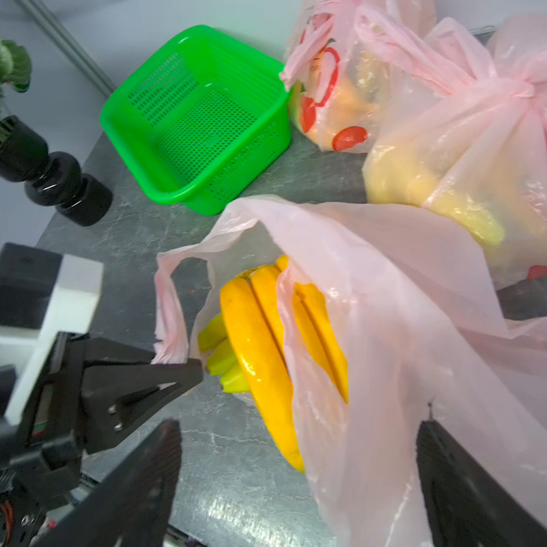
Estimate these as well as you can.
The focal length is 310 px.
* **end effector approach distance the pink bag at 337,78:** 37.8 centimeters
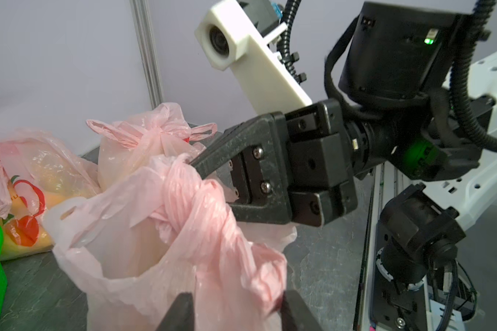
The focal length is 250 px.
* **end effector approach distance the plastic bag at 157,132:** 37.7 centimeters
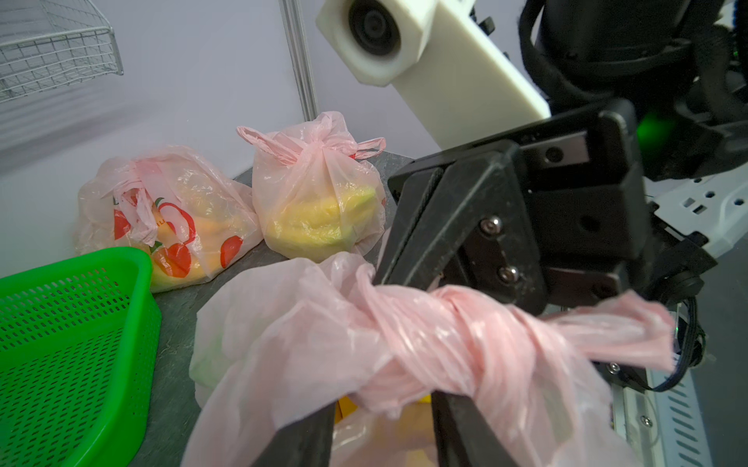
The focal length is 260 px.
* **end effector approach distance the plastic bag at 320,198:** 30.7 centimeters
